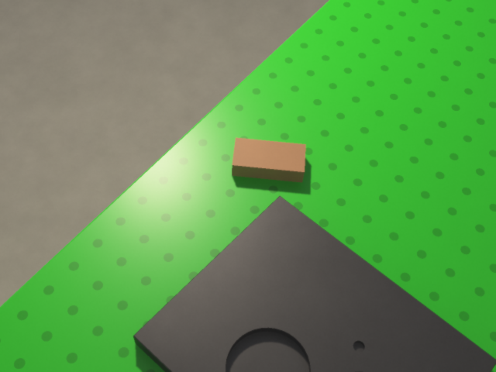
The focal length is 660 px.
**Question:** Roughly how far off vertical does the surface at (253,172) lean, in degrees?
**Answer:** 0°

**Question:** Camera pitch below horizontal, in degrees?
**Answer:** 57°

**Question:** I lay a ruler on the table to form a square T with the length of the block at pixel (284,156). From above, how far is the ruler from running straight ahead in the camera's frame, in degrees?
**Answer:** 5°

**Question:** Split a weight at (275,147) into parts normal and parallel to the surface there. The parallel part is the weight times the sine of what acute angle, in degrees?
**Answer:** 0°

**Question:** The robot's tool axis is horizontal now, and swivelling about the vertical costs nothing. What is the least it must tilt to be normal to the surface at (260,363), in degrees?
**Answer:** 90°

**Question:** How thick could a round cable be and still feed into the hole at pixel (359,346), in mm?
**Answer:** 7mm

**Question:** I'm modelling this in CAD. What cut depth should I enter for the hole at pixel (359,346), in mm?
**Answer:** 3mm

